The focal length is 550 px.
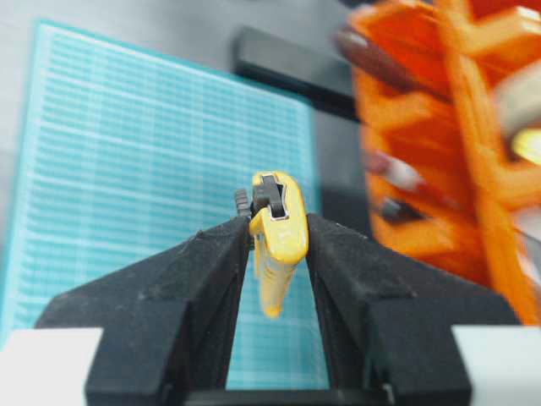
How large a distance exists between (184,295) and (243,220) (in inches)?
2.23

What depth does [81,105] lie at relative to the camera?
493 millimetres

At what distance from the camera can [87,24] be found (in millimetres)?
512

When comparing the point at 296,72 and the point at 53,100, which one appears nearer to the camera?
the point at 53,100

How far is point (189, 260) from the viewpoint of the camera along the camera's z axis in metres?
0.103

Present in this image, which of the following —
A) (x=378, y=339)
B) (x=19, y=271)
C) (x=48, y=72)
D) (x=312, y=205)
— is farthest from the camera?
(x=312, y=205)

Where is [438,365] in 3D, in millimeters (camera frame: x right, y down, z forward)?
(25, 22, 79)

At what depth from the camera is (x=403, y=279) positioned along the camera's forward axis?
0.098 metres

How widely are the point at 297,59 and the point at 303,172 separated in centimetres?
13.4

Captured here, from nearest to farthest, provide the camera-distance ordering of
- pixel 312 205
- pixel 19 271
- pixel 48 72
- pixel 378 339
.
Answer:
pixel 378 339 → pixel 19 271 → pixel 48 72 → pixel 312 205

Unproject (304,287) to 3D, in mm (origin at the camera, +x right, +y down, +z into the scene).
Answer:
(36, 74, 535)

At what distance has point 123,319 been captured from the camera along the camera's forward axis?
0.256ft

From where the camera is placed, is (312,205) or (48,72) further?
(312,205)

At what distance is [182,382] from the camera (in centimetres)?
7.9

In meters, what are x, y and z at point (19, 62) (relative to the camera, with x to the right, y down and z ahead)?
(-0.213, -0.128, 0.472)

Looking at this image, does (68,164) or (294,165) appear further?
(294,165)

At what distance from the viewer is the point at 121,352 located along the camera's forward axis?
7.6cm

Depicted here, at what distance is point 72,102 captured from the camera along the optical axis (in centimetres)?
49.0

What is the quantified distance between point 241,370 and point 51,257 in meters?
0.186

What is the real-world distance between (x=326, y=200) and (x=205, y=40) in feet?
0.706

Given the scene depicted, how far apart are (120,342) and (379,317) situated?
0.040m

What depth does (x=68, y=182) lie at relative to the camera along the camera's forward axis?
1.526 ft

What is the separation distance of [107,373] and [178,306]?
0.014 meters
